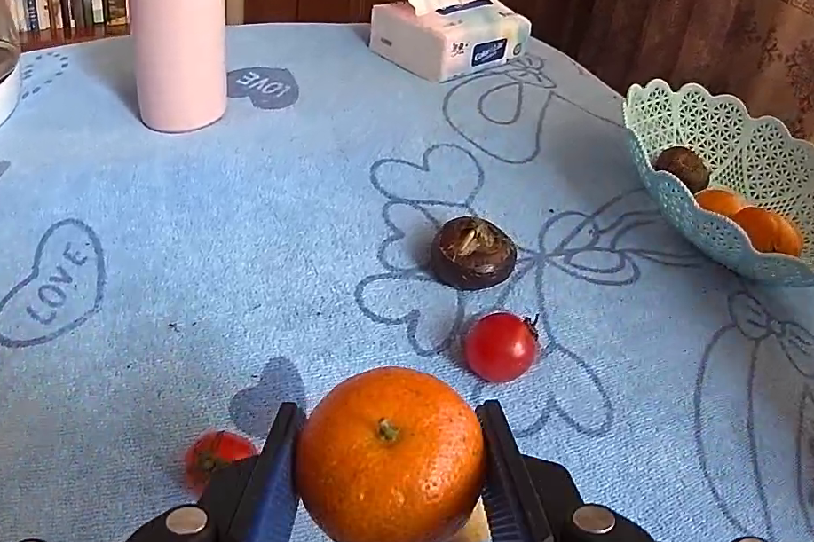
Which side of the pink flask, left or right in the image, would need padding to protect it from a sideways knock against the red tomato at column 500, row 347? right
Turn this picture upside down. Is the dark brown fruit at column 473, row 250 then on the right or left of the pink flask? left
If one arm comes in from the left edge of the photo and another from the right, which arm is farther from the basket at column 786, row 175, left or right? left
